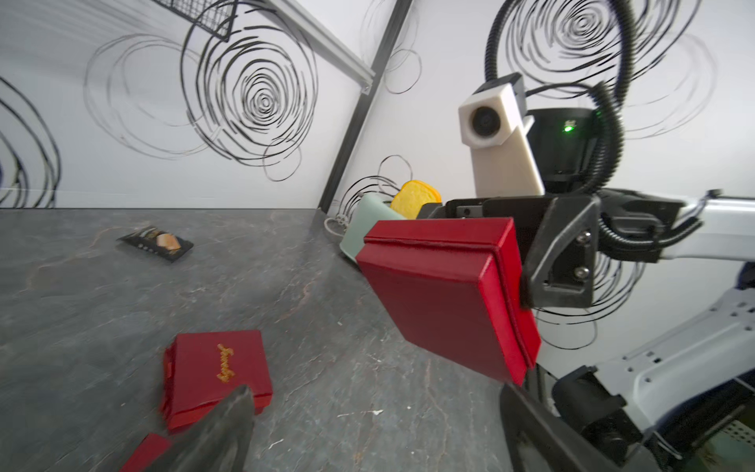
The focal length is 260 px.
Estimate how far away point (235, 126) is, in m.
0.58
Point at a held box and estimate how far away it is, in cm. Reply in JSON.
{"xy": [442, 297], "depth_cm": 12.8}
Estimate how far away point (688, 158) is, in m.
0.50
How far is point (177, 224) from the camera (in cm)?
49.0
